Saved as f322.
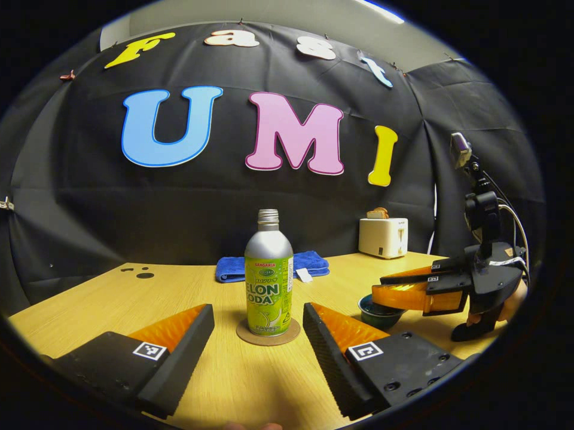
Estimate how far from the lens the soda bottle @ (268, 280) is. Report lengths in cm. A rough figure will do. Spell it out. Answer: twenty-two centimetres
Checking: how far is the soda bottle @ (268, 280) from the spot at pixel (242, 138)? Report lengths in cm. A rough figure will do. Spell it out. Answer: forty-nine centimetres
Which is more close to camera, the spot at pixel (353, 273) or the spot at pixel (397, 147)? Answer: the spot at pixel (353, 273)
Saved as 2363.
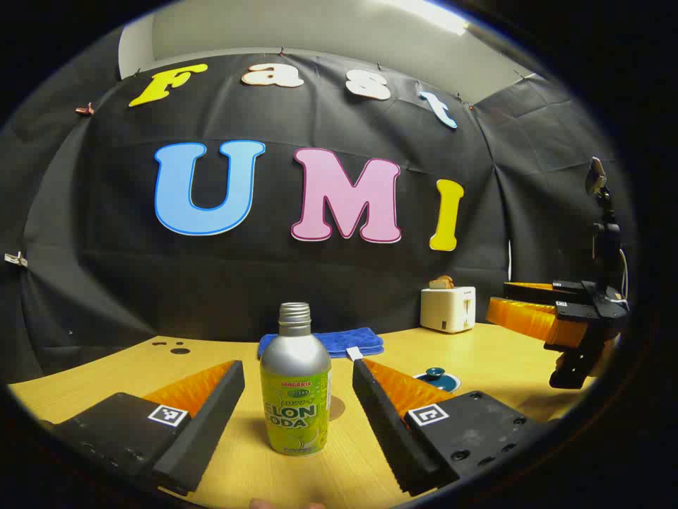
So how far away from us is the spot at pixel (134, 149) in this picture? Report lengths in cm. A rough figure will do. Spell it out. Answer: forty-five centimetres
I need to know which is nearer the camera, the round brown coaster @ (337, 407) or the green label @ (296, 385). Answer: the green label
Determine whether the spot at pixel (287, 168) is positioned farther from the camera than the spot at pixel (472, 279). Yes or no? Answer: no
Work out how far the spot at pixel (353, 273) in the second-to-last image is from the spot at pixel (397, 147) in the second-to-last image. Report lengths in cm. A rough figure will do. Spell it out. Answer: sixty-seven centimetres
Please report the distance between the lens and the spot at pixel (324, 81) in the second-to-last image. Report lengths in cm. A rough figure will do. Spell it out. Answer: sixty centimetres
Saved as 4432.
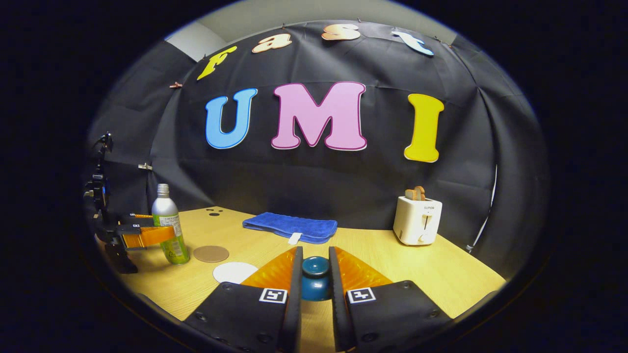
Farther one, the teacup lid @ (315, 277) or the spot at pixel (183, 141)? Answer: the spot at pixel (183, 141)
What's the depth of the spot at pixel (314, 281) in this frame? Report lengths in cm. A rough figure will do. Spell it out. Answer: nine centimetres
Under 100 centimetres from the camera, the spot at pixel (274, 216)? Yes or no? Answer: yes
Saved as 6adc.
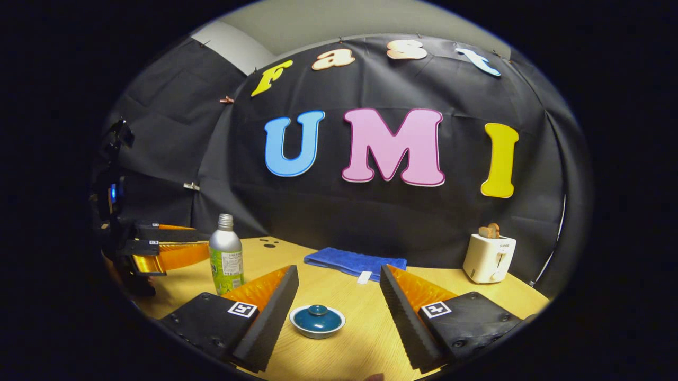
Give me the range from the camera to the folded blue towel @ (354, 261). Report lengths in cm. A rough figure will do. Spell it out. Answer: sixty-two centimetres
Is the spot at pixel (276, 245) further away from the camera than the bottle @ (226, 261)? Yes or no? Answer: yes
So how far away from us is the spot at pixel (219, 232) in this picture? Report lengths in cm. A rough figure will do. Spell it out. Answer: twenty-five centimetres
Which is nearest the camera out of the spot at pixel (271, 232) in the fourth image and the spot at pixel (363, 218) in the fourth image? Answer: the spot at pixel (363, 218) in the fourth image
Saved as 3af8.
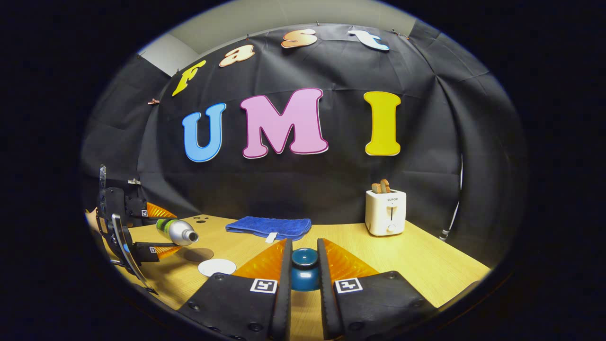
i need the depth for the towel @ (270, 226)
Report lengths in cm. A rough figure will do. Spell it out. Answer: sixty-four centimetres
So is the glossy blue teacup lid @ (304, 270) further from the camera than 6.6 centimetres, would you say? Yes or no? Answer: yes
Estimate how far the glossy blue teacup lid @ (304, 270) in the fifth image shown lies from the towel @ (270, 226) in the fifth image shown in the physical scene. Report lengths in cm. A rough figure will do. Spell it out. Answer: sixty centimetres
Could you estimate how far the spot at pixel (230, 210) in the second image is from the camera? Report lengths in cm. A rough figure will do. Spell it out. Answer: fifty-three centimetres
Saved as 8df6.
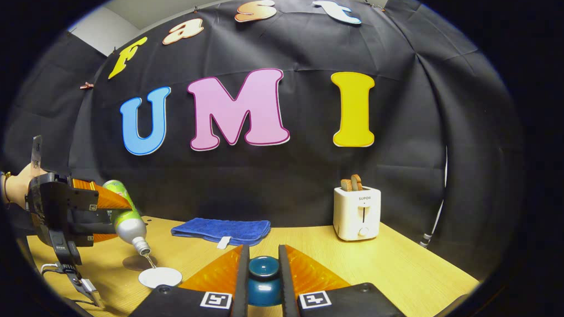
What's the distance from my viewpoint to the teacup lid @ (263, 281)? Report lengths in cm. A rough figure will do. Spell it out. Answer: nine centimetres
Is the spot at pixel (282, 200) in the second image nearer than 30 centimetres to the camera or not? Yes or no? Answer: no
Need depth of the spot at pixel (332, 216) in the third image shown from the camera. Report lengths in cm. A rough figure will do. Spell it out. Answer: sixty-eight centimetres
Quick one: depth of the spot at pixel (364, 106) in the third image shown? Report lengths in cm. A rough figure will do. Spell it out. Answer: fifty-four centimetres
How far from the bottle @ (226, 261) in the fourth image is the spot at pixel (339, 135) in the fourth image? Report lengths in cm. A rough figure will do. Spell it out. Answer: sixty-six centimetres
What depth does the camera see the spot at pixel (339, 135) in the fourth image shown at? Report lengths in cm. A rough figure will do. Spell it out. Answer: seventy centimetres
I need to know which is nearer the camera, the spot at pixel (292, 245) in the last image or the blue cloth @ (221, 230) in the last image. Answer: the spot at pixel (292, 245) in the last image
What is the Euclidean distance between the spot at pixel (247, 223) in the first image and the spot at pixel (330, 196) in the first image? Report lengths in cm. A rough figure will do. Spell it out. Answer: thirty-one centimetres
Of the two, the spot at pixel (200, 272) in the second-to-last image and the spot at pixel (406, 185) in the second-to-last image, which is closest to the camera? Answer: the spot at pixel (200, 272) in the second-to-last image
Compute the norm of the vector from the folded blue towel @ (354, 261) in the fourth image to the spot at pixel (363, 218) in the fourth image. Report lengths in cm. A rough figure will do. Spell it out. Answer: twenty centimetres
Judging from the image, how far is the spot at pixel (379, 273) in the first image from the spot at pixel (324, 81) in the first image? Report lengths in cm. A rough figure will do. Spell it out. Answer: eighty-three centimetres
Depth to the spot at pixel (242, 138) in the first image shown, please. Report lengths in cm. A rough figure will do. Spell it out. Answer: fifty-three centimetres
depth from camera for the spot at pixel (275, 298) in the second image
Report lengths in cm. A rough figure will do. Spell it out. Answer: fifty-seven centimetres
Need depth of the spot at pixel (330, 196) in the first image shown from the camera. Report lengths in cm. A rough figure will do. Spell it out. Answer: sixty-seven centimetres
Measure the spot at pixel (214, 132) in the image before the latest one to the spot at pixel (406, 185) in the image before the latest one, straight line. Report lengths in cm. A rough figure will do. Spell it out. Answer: ninety-nine centimetres
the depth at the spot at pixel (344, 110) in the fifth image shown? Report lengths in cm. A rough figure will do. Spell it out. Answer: fifty-eight centimetres
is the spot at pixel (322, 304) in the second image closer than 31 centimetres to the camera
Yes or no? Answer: no
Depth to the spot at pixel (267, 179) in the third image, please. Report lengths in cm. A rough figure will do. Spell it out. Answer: seventy-one centimetres
